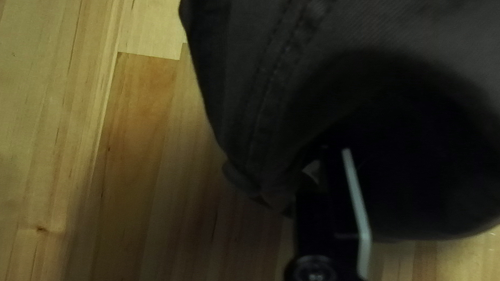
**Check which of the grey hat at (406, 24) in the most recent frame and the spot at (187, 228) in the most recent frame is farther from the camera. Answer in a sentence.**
I think the spot at (187, 228) in the most recent frame.

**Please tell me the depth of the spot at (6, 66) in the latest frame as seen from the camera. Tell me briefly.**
Maybe 16.7 inches.

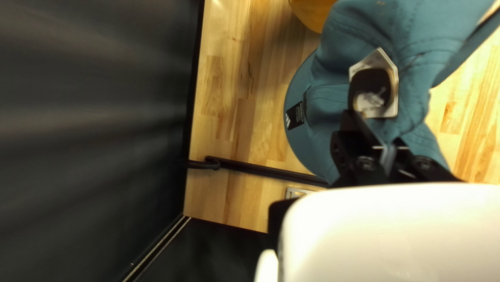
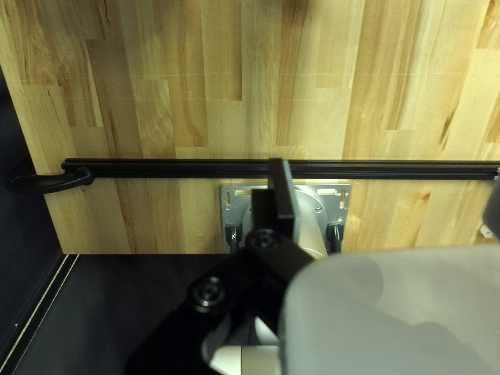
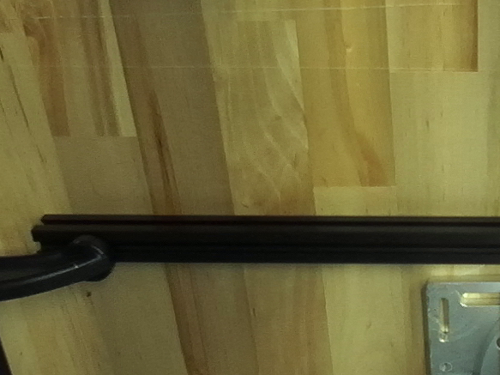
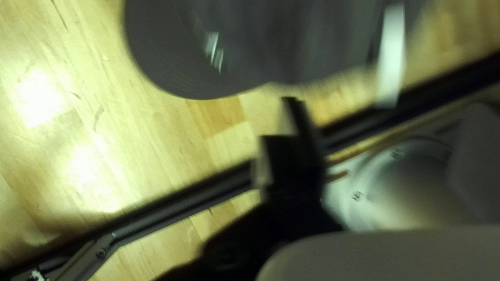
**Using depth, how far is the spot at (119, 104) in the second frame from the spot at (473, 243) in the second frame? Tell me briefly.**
Roughly 23.3 inches in a straight line.

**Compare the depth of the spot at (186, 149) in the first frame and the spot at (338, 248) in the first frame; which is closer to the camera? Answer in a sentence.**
The spot at (338, 248) in the first frame is closer to the camera.

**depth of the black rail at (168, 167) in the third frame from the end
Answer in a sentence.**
It's about 19.8 inches away.

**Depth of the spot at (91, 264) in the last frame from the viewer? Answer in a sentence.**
That's 15.0 inches.

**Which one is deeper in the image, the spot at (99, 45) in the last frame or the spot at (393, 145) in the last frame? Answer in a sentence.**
The spot at (393, 145) in the last frame is more distant.

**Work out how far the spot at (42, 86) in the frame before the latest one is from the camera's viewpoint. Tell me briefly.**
20.4 inches from the camera.

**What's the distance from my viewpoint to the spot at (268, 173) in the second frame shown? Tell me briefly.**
Estimated at 26.7 inches.

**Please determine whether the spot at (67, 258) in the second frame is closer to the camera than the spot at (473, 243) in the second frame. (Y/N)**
N

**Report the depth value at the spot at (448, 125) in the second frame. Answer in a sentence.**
That's 23.6 inches.

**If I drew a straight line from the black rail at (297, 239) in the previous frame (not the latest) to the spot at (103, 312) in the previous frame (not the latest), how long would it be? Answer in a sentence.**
My estimate is 5.4 inches.

